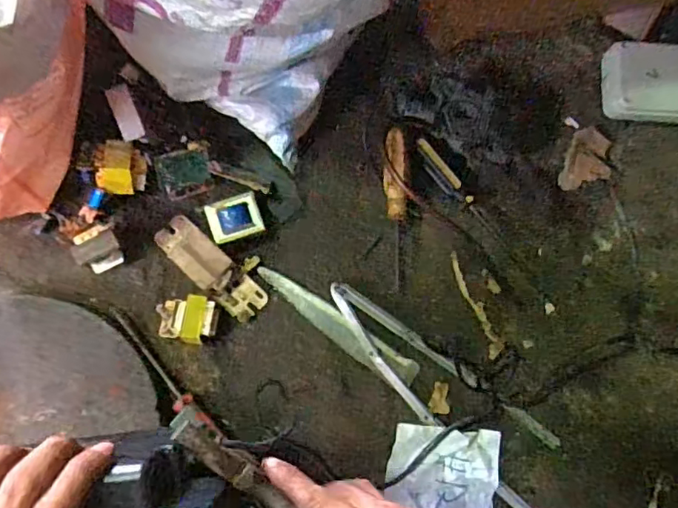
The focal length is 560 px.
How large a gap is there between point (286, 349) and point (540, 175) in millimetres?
324

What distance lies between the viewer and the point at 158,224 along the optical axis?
0.574 metres

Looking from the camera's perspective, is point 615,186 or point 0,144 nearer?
point 0,144

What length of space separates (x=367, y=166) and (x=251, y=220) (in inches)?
5.23

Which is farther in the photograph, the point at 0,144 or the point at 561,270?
the point at 561,270

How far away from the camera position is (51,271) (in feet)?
1.860

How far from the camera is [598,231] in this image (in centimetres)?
59.2

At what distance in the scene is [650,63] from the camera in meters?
0.565

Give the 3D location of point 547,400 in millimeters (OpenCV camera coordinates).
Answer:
(216, 152, 568)

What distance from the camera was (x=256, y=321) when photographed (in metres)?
0.570

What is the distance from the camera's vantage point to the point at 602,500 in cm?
55.5

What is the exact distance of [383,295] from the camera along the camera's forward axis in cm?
57.3

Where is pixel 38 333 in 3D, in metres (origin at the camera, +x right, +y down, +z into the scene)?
(-0.277, 0.073, 0.526)

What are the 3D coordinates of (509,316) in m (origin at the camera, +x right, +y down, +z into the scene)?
(0.177, 0.065, 0.570)

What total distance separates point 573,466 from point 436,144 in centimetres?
35.8

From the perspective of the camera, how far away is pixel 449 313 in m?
0.570

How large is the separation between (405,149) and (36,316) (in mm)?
386

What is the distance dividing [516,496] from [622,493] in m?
0.111

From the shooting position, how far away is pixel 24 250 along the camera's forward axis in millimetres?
567

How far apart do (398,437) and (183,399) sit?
208 millimetres
